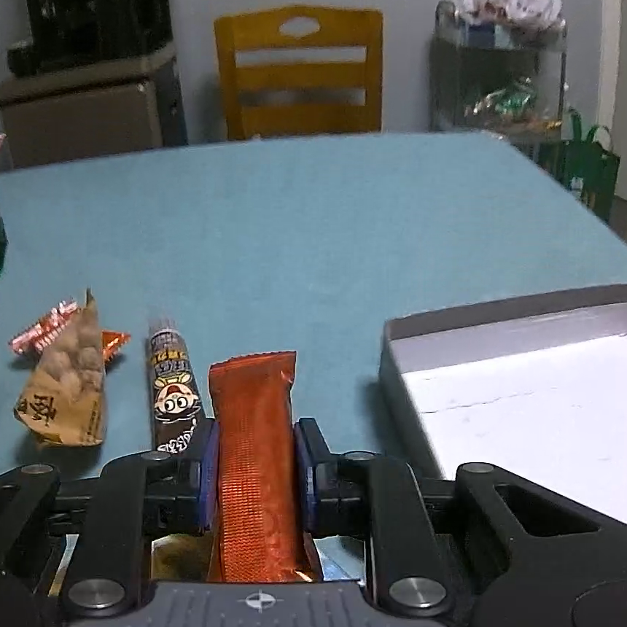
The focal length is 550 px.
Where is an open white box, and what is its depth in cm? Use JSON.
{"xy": [526, 313], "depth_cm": 30.6}
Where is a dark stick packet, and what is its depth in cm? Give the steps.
Position in the image: (175, 393)
Opposite edges: (150, 390), (197, 388)
Apparent size = √((197 − 150)² + (390 − 388)²) = 47 px
Real size ≈ 2.7 cm
Depth = focal length × real size / apparent size = 550 × 2.7 / 47 = 31.6 cm
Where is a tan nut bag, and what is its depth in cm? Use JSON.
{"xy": [68, 385], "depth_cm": 26.9}
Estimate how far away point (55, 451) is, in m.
0.28
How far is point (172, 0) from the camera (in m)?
1.37
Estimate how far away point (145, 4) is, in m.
1.29
